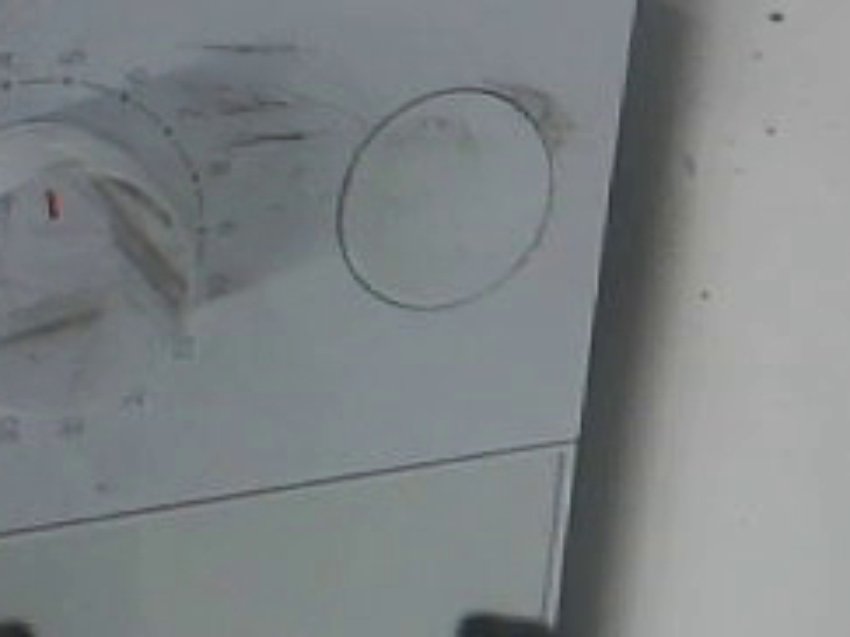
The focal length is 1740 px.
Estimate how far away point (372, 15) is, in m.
0.251
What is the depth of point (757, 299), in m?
0.269
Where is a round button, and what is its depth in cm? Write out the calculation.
Location: (449, 201)
Edges: (445, 92), (445, 306)
Span in the image = 306 - 92 = 214 px
Physical span ~ 3.4 cm
Depth = focal length * physical span / span in the image = 1740 * 3.4 / 214 = 27.6 cm
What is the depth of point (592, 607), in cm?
32.6
